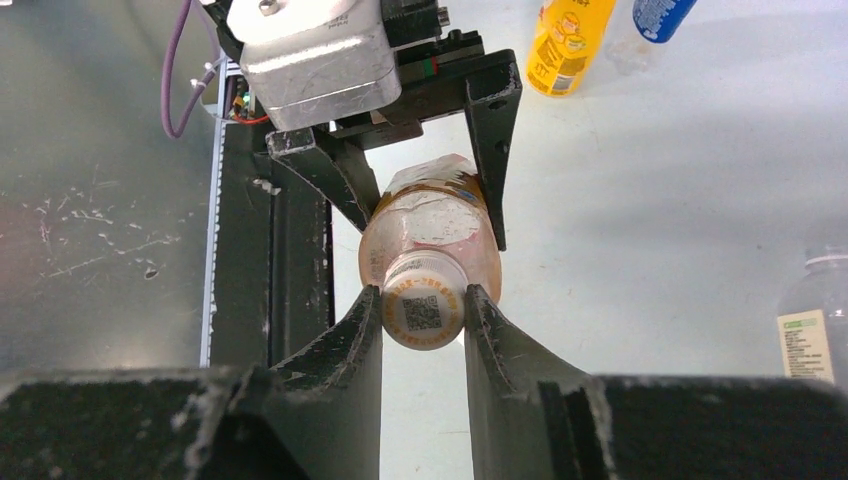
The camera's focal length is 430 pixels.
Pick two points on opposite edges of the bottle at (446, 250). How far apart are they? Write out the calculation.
True span ≈ 5.8 cm
Edges: (360, 275), (494, 237)
Span in the image = √((494 - 360)² + (275 - 237)²) = 139 px
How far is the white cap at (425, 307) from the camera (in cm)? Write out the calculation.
True span ≈ 3.3 cm
Edges: (425, 250), (425, 349)
Span in the image = 349 - 250 = 99 px
Depth = focal length · true span / span in the image = 430 · 3.3 / 99 = 14.3 cm
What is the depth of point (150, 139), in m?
0.501
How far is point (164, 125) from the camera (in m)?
0.502
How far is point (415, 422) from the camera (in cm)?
40.7
